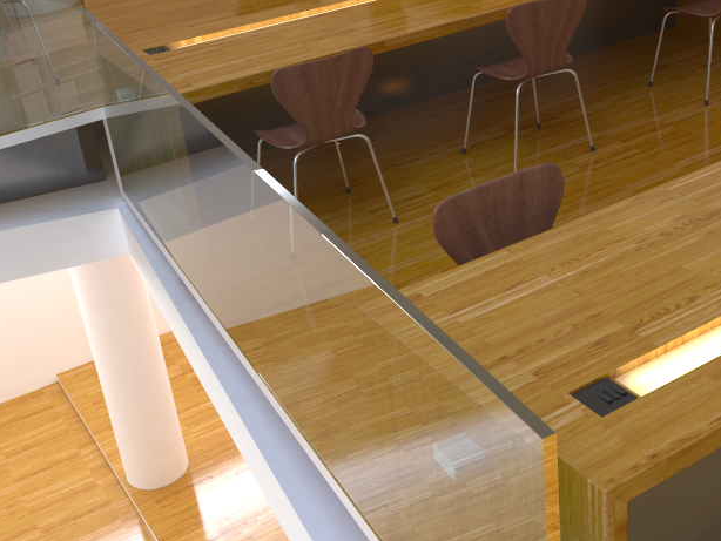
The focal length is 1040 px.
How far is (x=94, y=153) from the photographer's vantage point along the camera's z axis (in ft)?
15.0

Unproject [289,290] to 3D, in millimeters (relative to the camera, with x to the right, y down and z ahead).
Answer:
(-169, 47, 2537)

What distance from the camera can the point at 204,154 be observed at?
2910mm

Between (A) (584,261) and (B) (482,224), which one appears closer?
(A) (584,261)

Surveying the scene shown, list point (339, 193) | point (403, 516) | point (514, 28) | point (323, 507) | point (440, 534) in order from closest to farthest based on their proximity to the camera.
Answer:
point (440, 534) < point (403, 516) < point (323, 507) < point (514, 28) < point (339, 193)

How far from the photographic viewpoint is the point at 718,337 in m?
2.00

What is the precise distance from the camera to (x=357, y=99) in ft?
11.9

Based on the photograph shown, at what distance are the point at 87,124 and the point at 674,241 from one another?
9.68 feet

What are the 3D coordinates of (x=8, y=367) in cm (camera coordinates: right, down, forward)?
(-276, 76, 853)

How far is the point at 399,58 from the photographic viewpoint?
4.84 metres

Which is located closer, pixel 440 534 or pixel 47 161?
pixel 440 534

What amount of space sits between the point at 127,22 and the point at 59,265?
1608mm

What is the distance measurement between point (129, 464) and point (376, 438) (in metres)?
5.35

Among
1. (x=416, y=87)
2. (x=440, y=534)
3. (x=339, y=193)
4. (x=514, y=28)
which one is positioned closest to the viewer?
(x=440, y=534)

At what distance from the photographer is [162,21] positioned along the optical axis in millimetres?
5355

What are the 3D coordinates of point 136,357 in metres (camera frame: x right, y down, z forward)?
(-1.43, 0.55, 6.85)

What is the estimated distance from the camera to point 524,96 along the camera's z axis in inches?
194

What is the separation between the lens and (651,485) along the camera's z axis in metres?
1.70

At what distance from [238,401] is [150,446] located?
4.00 m

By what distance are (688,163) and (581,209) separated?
1.90 ft

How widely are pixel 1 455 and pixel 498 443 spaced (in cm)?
704

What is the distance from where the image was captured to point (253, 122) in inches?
181

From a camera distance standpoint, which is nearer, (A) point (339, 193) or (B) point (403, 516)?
(B) point (403, 516)
